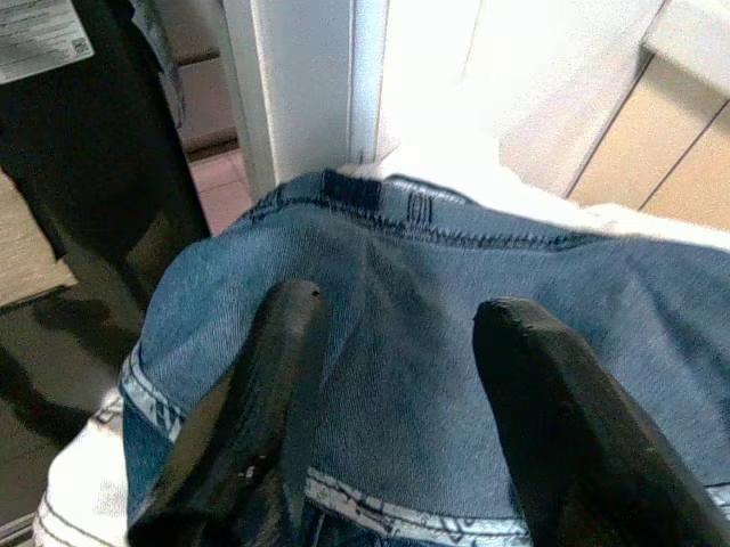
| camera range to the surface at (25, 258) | 37.8 cm |
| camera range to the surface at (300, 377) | 7.1 cm |
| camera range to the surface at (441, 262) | 21.2 cm |
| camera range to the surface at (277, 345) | 7.2 cm |
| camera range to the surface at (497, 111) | 28.0 cm |
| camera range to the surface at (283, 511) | 6.1 cm |
